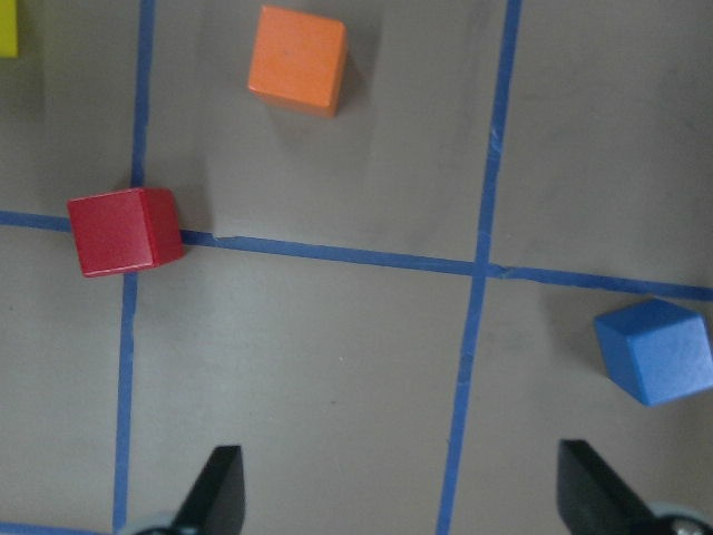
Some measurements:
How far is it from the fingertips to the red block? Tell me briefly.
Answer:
0.232m from the fingertips.
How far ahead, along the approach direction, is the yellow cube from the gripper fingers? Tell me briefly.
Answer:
Still 0.196m.
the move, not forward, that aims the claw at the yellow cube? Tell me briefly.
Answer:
0.242m left and 0.193m up, then it's aligned.
